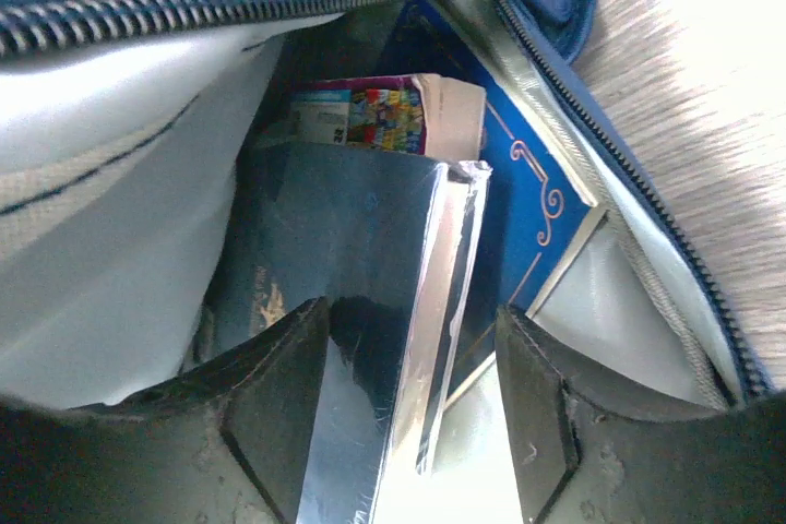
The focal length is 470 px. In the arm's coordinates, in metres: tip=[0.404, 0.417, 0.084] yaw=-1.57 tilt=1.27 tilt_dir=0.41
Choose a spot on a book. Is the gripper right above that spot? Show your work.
Book: pixel (408, 114)
Spot straight below the gripper: (410, 317)
Gap right in the image ~ 0.021 m
Gap up in the image ~ 0.056 m
Image right, in the arm's axes = (cos(yaw), sin(yaw)) = (cos(-1.57), sin(-1.57)) = (0.001, -1.000)
Image up, in the arm's axes = (-sin(yaw), cos(yaw)) = (1.000, 0.001)
Move = gap right * image right + gap up * image up = 0.021 * (0.001, -1.000) + 0.056 * (1.000, 0.001) = (0.056, -0.021) m
New position = tip + move = (0.404, 0.417) + (0.056, -0.021) = (0.460, 0.396) m
Length of the move = sqrt(0.056**2 + (-0.021)**2) = 0.060 m
Lined up (within 0.02 m)? 0.060 >= 0.02, so no
